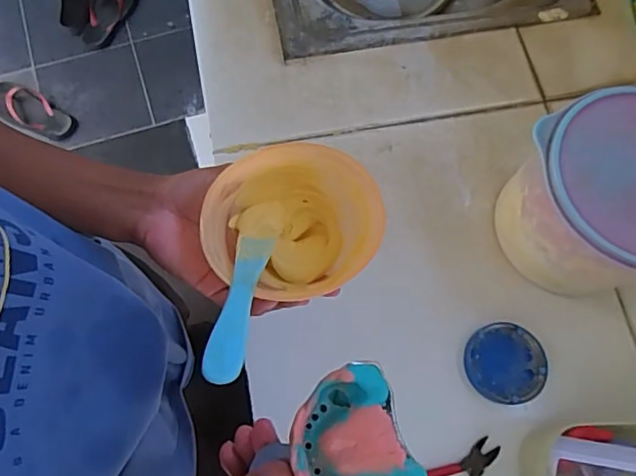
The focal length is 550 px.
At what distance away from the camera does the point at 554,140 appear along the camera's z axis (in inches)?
19.25

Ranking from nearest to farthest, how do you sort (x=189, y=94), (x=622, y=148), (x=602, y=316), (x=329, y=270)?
(x=329, y=270)
(x=622, y=148)
(x=602, y=316)
(x=189, y=94)

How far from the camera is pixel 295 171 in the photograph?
434 millimetres

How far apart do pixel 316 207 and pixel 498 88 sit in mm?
348

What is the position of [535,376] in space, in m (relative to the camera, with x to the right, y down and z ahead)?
(0.214, 0.136, 0.568)

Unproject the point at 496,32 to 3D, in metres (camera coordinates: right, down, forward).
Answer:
(0.222, -0.258, 0.696)

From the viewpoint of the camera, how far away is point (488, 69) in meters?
0.681

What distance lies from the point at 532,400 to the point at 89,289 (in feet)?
1.407

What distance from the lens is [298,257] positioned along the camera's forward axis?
440 millimetres

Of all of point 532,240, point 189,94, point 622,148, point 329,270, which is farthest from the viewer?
point 189,94

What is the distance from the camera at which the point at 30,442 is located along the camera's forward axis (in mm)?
304

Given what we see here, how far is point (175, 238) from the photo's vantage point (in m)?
0.416

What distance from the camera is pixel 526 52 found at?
691 mm

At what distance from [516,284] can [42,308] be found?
474 millimetres

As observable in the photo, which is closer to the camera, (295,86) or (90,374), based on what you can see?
(90,374)

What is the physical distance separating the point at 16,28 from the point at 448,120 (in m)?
1.523

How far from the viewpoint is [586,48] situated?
69.8cm

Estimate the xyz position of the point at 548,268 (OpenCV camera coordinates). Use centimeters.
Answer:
(22.1, 2.8, 55.1)

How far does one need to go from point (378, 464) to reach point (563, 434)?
31.0 cm

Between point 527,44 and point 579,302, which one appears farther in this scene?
point 527,44

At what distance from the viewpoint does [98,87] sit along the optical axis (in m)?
1.567

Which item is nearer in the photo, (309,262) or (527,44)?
(309,262)

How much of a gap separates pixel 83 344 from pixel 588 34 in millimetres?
683
